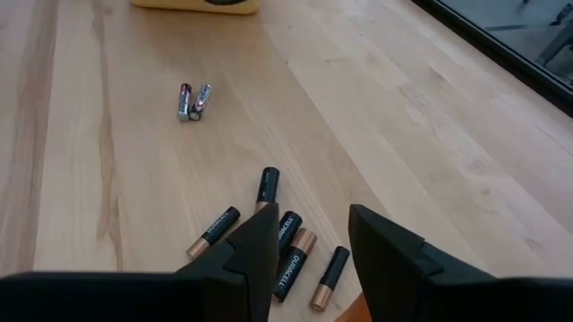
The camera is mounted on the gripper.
The fingertips will meet the small battery at <200, 105> after a gripper-frame move of 91 mm left, 12 mm up and 169 mm forward.
The dark-and-copper AA battery at <305, 238> sits 195 mm from the camera.
The horizontal offset in the image from the tool tip to the black-and-copper battery at <227, 218> is 52 mm left.
Projected onto the approach axis, the distance from the fingertips to the black-and-copper battery at <227, 218> comes to 76 mm.
